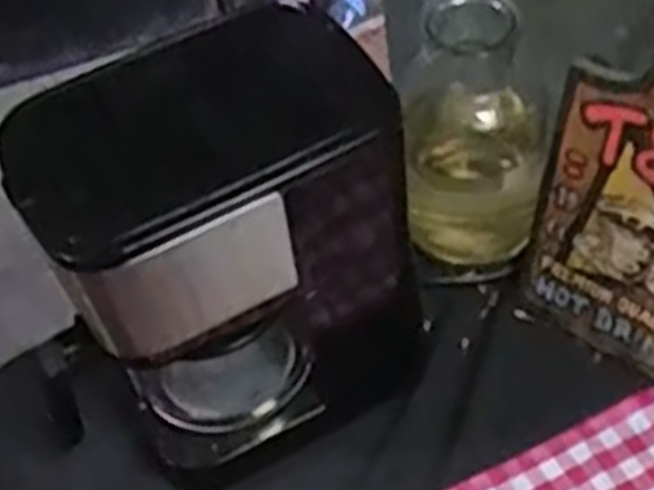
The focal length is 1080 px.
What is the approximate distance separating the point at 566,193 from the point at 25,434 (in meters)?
0.399

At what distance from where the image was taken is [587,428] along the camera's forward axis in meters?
0.698

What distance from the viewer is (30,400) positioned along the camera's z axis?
736 mm

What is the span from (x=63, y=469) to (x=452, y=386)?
0.267m

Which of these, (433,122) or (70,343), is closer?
(70,343)

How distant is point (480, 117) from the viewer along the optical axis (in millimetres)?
695

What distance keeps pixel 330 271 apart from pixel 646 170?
0.238 m

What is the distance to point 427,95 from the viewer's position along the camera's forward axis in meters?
0.772

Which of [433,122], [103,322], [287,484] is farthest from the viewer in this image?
[433,122]

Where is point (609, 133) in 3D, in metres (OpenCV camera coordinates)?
(0.172, -0.068, 0.652)

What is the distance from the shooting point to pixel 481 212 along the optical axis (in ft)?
2.477

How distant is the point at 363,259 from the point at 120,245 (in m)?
0.300

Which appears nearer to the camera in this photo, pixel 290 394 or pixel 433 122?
pixel 290 394

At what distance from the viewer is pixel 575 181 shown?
68.6 cm

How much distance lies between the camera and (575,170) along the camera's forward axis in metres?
0.683

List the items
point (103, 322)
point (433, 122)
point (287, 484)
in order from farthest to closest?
point (433, 122)
point (287, 484)
point (103, 322)

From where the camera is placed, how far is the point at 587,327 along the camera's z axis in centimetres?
72.7

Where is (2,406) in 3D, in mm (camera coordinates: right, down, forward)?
(-223, 111, 749)

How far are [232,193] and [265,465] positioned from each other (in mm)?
241

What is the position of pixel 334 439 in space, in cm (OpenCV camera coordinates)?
(0.5, 12.8, 71.1)

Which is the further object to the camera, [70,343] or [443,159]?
[443,159]

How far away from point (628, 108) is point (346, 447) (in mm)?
281

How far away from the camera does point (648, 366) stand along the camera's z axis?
2.322 feet
